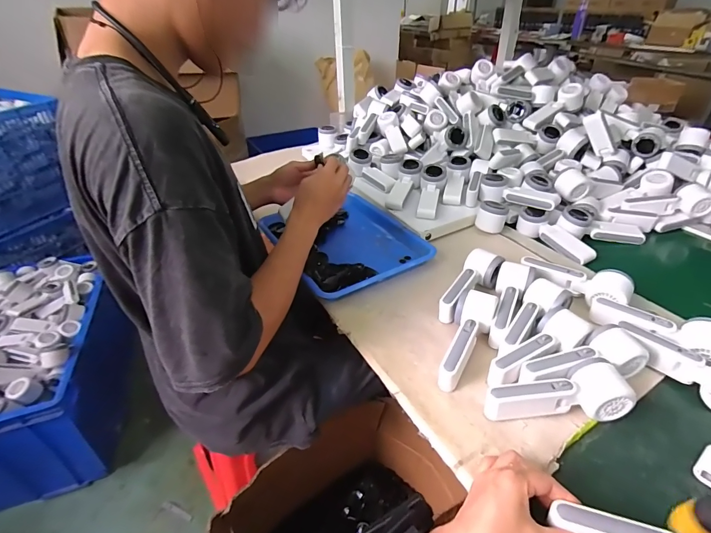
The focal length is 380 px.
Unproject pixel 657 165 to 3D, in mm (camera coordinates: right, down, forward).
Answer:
(691, -230, 849)

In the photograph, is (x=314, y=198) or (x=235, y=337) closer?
(x=235, y=337)

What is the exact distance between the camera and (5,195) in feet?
4.728

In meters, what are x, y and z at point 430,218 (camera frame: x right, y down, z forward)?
(0.158, -0.101, 0.791)

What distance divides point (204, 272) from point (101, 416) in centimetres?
111.3

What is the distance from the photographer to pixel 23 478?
1.045 m

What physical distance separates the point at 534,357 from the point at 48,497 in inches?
52.92

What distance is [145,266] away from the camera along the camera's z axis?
0.410 meters

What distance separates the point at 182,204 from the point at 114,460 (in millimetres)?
1279

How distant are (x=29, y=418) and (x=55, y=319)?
327mm

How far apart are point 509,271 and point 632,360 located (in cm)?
20.9

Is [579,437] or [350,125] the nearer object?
[579,437]

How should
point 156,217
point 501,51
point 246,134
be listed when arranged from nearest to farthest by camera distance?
point 156,217, point 501,51, point 246,134

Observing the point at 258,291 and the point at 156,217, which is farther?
the point at 258,291

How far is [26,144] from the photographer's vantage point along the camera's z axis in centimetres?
154.9

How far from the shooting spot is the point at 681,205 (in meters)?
0.776

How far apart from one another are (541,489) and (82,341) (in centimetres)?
118.7

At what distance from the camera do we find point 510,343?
1.673ft

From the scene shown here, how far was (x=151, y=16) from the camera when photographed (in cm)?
45.9

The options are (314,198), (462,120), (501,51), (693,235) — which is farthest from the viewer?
(501,51)

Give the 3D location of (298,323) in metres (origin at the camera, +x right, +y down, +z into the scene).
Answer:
(-0.135, 0.138, 0.930)

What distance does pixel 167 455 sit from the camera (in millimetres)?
1197

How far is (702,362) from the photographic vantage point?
470 mm
